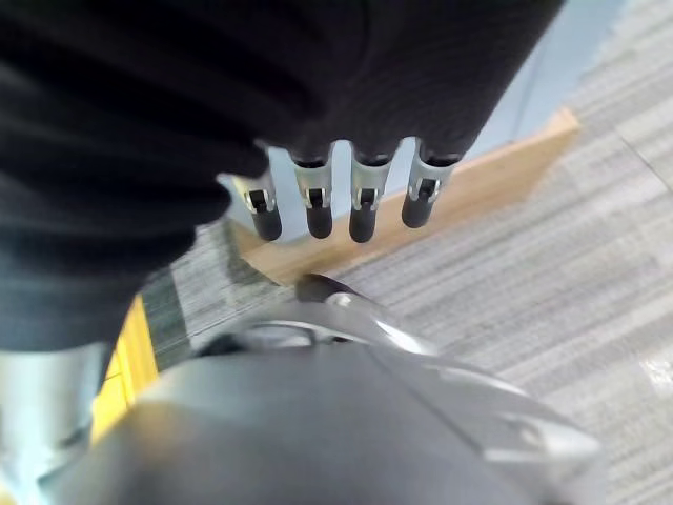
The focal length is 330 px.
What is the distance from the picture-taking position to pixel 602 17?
295mm

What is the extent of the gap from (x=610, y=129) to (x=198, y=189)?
2.599ft

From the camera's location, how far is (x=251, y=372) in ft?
0.612

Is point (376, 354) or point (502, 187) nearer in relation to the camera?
point (376, 354)

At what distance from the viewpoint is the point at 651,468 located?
0.450m

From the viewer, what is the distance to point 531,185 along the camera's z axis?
553 millimetres

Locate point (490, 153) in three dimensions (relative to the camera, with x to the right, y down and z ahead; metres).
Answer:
(0.236, -0.159, 0.456)

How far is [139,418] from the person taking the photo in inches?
6.20

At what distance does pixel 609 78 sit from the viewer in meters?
0.612

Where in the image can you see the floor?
[568, 264]

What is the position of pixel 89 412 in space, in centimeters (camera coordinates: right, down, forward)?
(-8.1, 5.1, 11.9)

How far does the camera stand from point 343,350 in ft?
0.694

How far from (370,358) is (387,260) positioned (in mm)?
433

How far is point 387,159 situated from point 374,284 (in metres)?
0.503

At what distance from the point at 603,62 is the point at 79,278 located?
0.901 metres

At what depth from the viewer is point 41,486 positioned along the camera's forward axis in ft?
0.422

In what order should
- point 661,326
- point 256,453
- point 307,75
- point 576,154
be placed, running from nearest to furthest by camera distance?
point 307,75, point 256,453, point 661,326, point 576,154

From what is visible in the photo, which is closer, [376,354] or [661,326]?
[376,354]
